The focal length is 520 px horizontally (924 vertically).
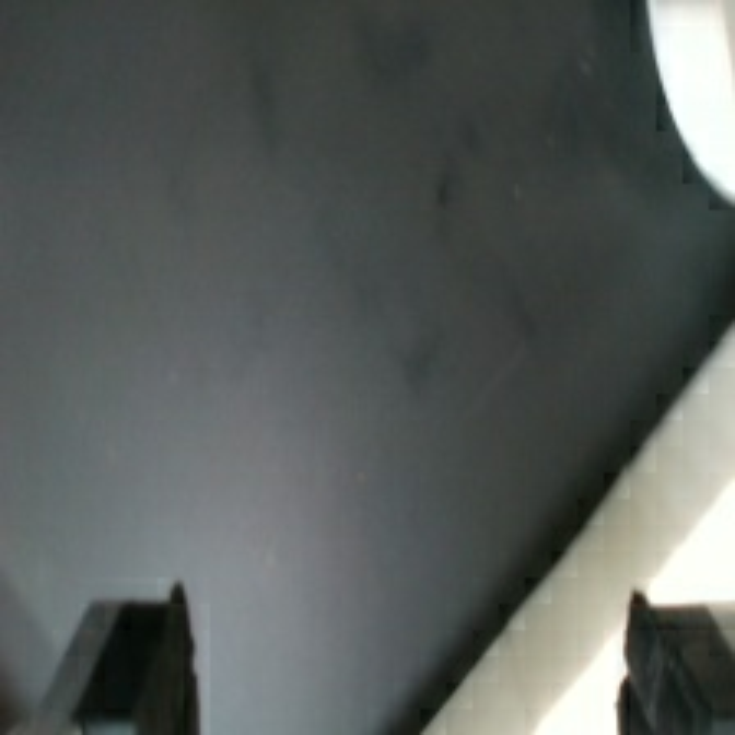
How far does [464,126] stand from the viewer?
15.5 cm

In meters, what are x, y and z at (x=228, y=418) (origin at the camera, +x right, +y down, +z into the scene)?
(-0.046, 0.010, 0.165)

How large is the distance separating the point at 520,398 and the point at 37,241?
0.492 ft

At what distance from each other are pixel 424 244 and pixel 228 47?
6.5cm

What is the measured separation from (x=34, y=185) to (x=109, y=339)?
31 mm

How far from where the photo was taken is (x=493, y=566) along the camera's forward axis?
0.18 meters

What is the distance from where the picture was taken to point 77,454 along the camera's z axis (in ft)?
0.53

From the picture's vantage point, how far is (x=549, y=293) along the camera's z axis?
168mm

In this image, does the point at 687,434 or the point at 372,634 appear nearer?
the point at 687,434

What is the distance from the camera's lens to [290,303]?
160 mm

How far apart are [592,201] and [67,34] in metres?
0.15

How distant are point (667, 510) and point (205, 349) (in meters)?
0.14

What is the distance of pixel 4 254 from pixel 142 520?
0.06m

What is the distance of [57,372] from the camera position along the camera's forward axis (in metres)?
0.16

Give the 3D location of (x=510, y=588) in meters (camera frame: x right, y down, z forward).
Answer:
(0.049, 0.046, 0.187)

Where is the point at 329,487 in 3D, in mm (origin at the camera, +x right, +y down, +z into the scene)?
(-14, 24, 173)

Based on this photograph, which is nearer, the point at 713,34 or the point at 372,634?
the point at 713,34

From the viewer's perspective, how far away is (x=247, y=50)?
0.15 metres

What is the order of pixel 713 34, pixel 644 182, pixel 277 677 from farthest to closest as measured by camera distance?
pixel 277 677 → pixel 644 182 → pixel 713 34

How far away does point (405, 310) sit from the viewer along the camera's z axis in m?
0.16

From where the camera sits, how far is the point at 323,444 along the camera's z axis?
0.17m

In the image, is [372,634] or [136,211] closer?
[136,211]

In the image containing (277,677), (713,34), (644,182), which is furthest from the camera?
(277,677)
